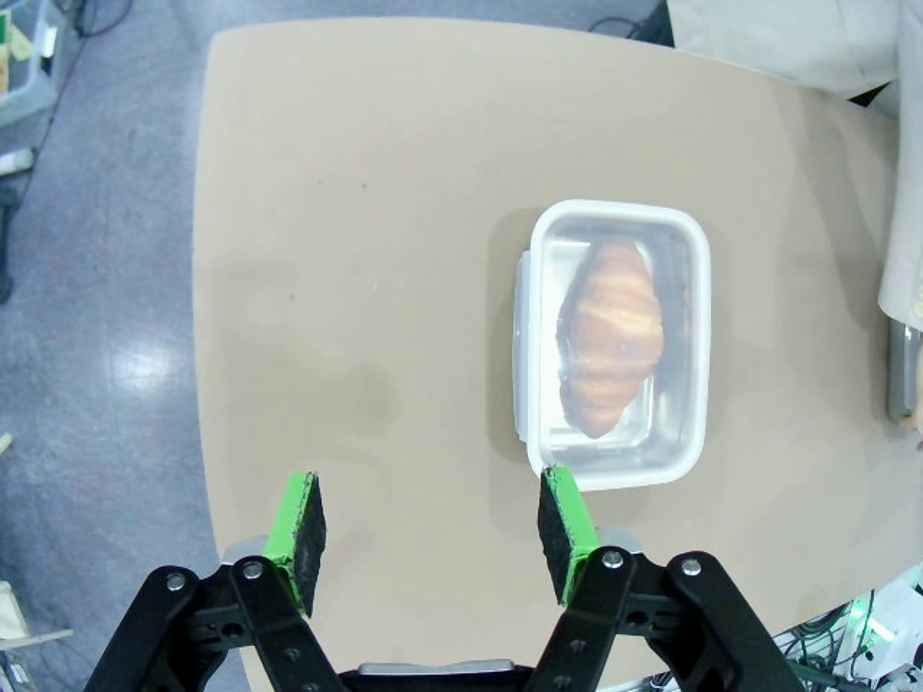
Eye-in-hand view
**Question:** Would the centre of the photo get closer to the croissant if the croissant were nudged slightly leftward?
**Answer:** Yes

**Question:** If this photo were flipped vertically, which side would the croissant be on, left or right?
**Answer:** Right

